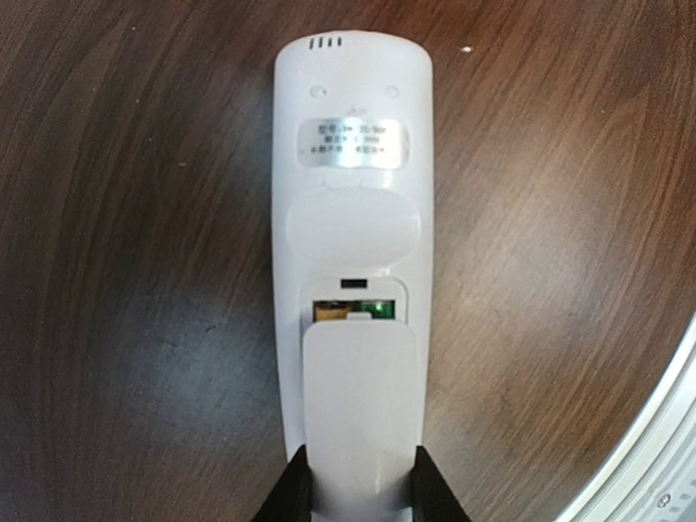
Judging from the image, how far is the point at (539, 35) from the point at (251, 424)? Answer in m.
0.174 m.
Is the point at (475, 343) more than 0.2 m from where the picture was taken? (yes/no)
No.
How far is the point at (502, 402) to the point at (429, 273)? Answer in m.
0.064 m.
